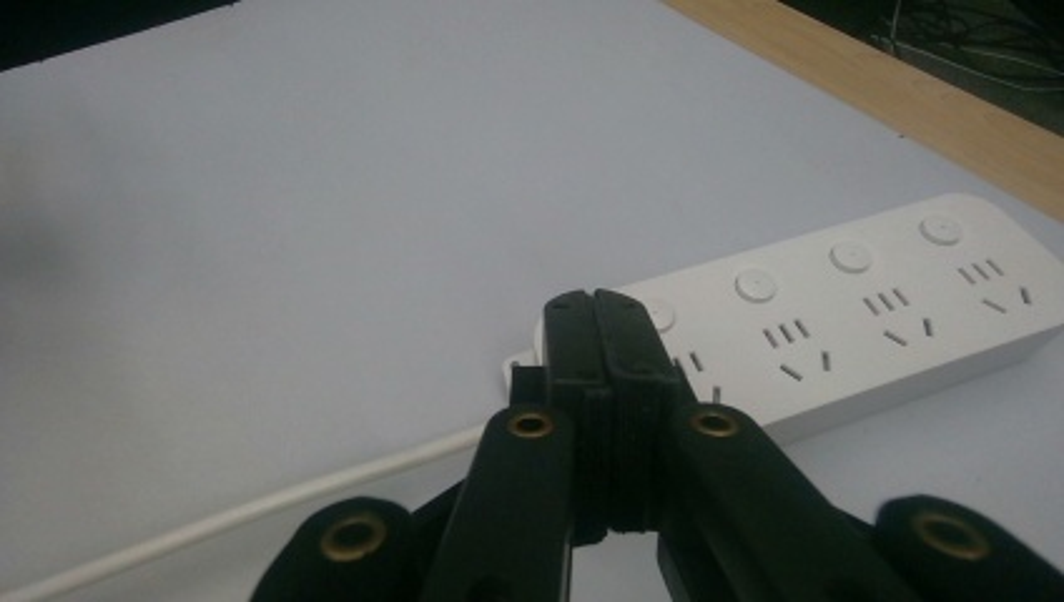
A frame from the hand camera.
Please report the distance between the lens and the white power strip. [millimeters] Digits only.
196
